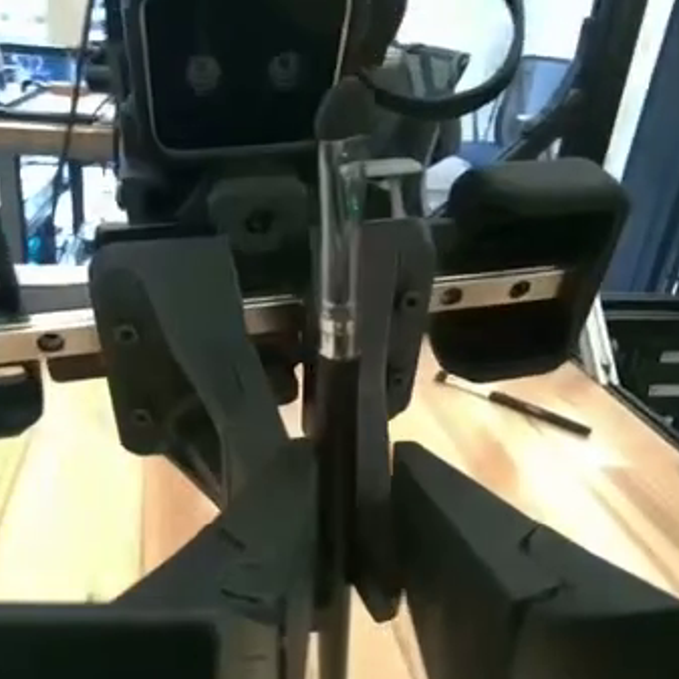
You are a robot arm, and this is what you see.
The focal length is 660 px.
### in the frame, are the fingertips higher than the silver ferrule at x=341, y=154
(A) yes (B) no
B

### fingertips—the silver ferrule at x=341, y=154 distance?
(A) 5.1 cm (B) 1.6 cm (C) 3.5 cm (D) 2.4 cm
A

